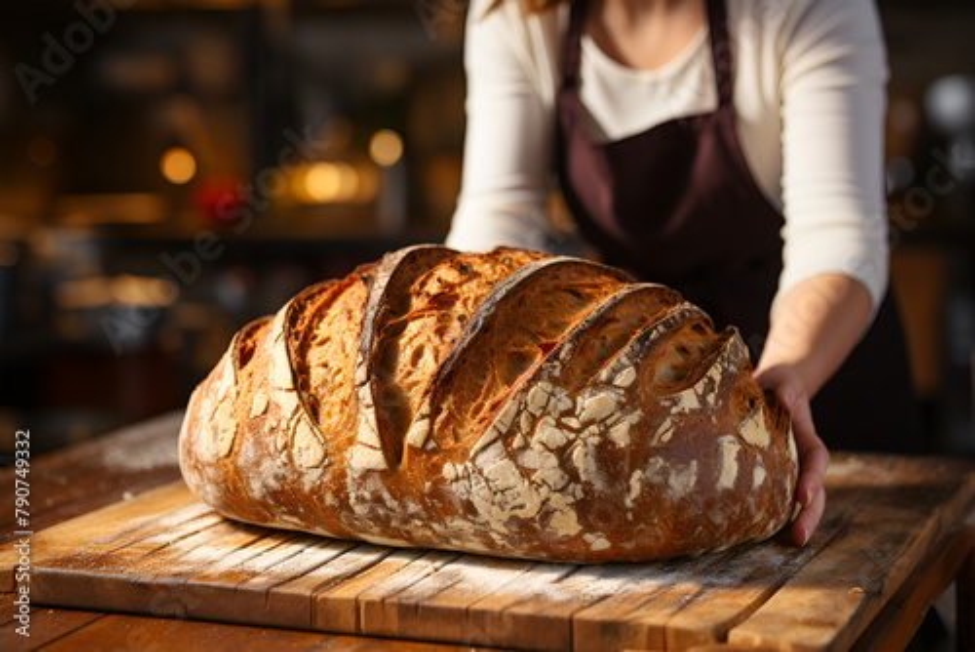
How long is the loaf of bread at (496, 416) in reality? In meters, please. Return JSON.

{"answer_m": 0.450}

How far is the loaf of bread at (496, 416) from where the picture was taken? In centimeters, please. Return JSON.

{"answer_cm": 136.6}

